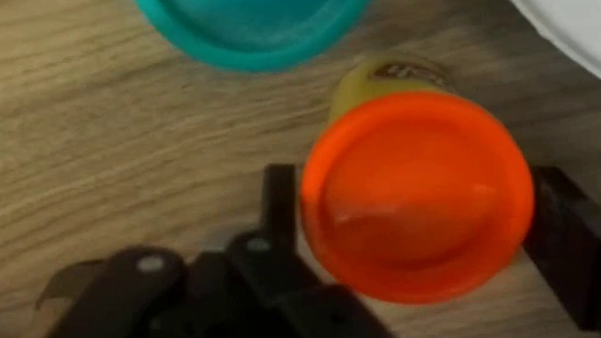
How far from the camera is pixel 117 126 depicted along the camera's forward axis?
0.667ft

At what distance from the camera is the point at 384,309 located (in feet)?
0.758

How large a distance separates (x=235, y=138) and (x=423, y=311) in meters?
0.087

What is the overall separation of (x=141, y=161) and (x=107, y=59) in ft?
0.110

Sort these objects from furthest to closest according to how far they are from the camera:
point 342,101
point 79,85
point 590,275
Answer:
point 79,85
point 342,101
point 590,275

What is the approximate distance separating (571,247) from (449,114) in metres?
0.037

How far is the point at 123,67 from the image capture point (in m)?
0.195

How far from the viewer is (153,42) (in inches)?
7.51

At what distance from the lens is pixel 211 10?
136 mm

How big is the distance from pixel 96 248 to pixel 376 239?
0.109 meters

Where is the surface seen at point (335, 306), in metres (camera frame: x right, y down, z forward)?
(0.005, 0.020, 0.100)

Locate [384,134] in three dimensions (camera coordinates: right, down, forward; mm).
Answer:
(18, -8, 145)

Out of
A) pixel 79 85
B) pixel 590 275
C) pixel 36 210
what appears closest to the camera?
pixel 590 275

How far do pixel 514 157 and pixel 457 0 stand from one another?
0.057 meters

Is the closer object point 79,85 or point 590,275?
point 590,275

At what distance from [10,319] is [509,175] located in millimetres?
180

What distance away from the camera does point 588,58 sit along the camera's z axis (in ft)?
0.558

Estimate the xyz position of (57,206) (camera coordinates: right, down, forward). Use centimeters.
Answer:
(-7.8, 1.2, 21.7)

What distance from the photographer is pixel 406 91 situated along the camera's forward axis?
14.3 cm

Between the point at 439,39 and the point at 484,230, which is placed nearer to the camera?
the point at 484,230

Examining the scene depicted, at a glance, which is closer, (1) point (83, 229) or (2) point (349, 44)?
(2) point (349, 44)

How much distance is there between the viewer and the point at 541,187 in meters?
0.157

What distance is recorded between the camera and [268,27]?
136mm
